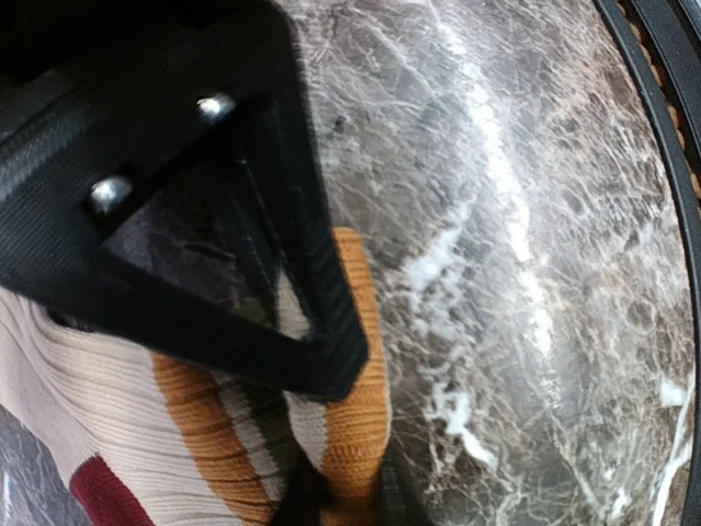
In this image, the depth of the point at (564, 398) is roughly 90 mm.
The image puts the point at (473, 263) at a depth of 95 mm.
In camera coordinates, the point at (365, 477) has a depth of 73 mm.
